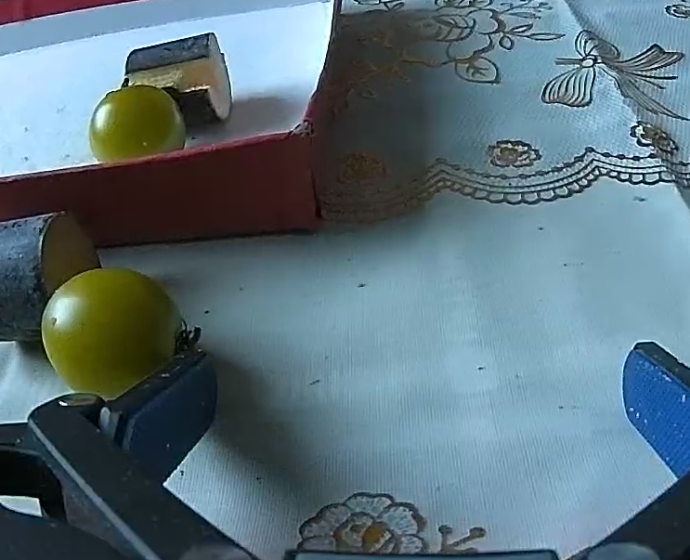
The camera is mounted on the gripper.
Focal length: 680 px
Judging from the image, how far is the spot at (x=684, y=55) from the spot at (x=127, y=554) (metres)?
From the spot at (x=684, y=55) to the spot at (x=127, y=554) it is 0.297 m.
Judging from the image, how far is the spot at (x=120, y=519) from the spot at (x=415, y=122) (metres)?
From the spot at (x=120, y=519) to the spot at (x=415, y=122) it is 0.210 m.
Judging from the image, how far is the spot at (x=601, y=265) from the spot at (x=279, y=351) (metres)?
From the spot at (x=601, y=265) to the spot at (x=279, y=351) it is 0.092 m.
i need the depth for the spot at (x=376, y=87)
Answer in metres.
In camera coordinates, the spot at (x=376, y=87) has a depth of 0.279 m.
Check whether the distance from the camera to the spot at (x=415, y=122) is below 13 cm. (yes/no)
no
